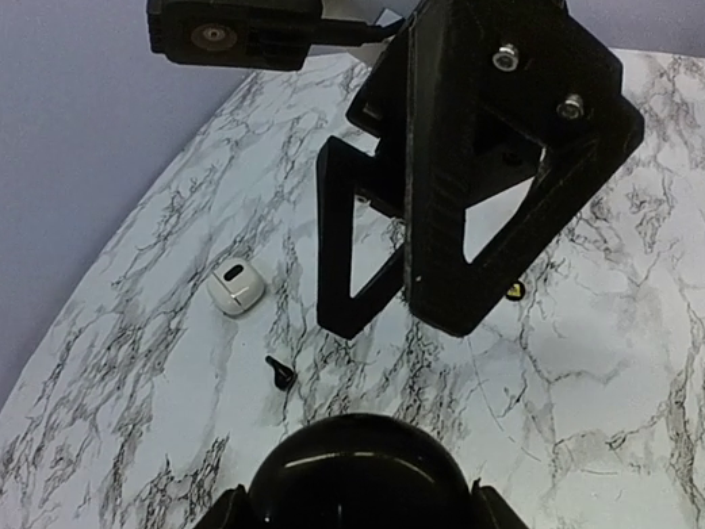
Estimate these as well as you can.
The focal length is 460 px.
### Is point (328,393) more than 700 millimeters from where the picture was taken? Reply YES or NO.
NO

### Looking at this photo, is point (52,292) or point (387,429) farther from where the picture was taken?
point (52,292)

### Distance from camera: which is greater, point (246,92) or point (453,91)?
point (246,92)

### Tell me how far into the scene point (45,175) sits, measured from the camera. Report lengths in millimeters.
452

